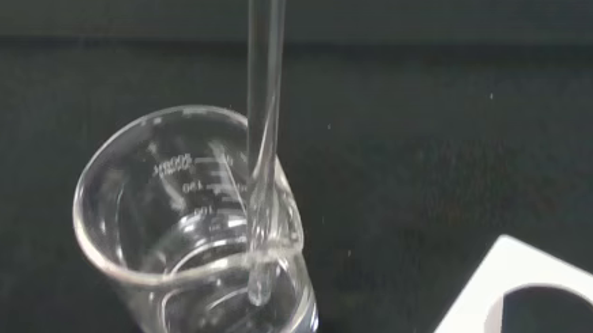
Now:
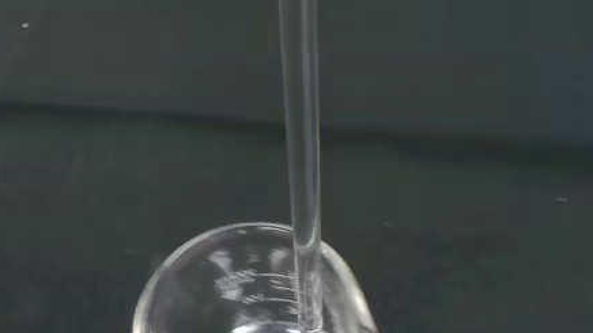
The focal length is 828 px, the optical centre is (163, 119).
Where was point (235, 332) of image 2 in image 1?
[181, 222]
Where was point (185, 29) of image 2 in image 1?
out of view
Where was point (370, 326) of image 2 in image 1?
[286, 188]
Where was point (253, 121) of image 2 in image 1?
[205, 43]
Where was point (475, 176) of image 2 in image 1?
[412, 80]
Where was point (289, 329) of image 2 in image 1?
[231, 219]
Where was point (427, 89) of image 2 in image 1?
[369, 4]
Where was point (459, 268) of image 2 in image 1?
[394, 163]
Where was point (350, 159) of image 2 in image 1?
[296, 72]
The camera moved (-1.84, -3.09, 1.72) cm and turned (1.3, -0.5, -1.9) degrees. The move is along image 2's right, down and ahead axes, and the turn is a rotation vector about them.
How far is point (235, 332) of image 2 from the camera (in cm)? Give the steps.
Match in image 1: (181, 222)
Lens distortion: small
Corrected for the turn = (181, 222) rotated by (-1.3, 0.5, 1.9) degrees = (185, 242)
Parallax in y = 242 − 332 = -90 px
Pixels from centre = 242 − 119 = 123 px
Depth = (focal length × move down − pixels from centre × move ahead) / parallax = (828 × (-3.09) − 123 × 1.72) / (-90) = (-2558.52 − 211.56) / (-90) = -2770.08 / (-90) = 30.8 cm
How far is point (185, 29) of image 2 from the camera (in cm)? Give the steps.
Match in image 1: out of view, so can't triangulate
Depth by eye ≈ 48.4 cm
